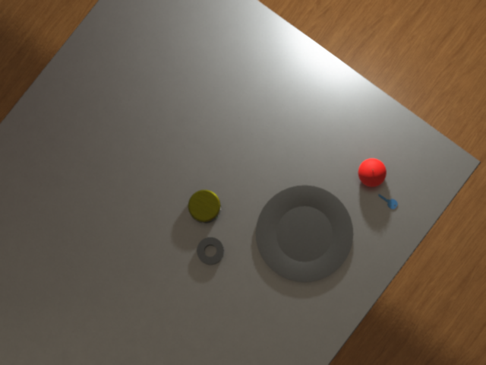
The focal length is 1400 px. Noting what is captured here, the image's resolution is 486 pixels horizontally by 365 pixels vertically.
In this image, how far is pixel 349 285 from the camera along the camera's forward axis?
362.5 cm

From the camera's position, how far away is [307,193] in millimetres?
3658

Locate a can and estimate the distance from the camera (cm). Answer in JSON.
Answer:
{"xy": [204, 206], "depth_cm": 364.4}

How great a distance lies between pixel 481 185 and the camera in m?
4.450

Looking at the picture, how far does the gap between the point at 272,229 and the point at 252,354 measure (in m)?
0.329

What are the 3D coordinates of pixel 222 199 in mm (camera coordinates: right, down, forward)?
(-55, 45, 3680)

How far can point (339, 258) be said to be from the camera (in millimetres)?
3624

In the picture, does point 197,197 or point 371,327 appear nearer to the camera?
point 197,197

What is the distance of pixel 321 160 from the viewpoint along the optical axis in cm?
368.3

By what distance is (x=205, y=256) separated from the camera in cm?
363.8

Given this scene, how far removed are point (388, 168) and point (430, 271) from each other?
83.5cm

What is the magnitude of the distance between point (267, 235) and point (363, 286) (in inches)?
11.04

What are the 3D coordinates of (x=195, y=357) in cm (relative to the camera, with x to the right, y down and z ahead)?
(-12.2, 45.2, 361.4)

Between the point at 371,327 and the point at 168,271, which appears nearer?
the point at 168,271

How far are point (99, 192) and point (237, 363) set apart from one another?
22.79 inches

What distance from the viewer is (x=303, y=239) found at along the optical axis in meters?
3.647

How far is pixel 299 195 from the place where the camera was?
365.9cm
